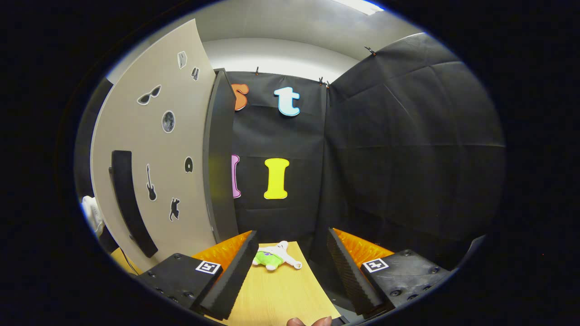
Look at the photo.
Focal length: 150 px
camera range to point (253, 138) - 92.2 centimeters
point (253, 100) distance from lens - 89.8 centimeters
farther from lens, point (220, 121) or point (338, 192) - point (338, 192)
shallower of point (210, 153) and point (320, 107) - point (210, 153)
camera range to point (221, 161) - 51.3 centimeters
